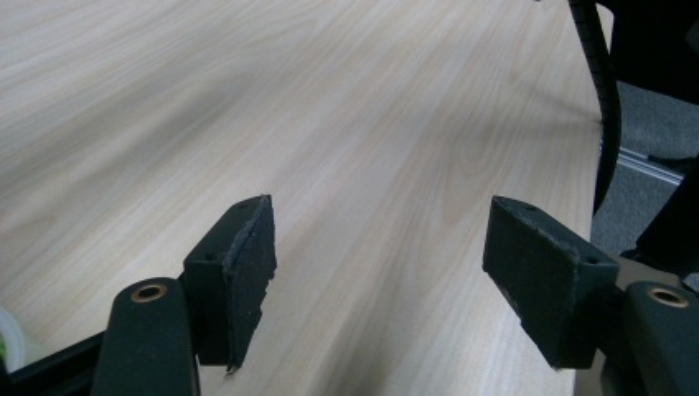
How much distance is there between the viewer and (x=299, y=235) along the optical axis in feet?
0.567

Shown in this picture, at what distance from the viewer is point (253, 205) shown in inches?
3.57

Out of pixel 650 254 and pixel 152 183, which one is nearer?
pixel 152 183

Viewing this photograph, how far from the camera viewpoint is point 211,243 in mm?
74

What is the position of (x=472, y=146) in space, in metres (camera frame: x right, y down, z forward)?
(0.077, -0.032, 0.222)

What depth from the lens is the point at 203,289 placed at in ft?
0.223

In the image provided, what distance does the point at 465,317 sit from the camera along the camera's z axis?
15.3 centimetres

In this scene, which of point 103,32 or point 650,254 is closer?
point 103,32

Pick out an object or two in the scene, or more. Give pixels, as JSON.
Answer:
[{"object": "black cable", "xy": [605, 106]}]

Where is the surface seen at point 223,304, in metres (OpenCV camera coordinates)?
(-0.024, 0.021, 0.068)

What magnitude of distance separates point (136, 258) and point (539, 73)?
0.995ft

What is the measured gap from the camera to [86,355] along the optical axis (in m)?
0.060

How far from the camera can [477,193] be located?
0.197 meters

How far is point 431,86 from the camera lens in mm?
258

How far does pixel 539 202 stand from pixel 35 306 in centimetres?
24.3
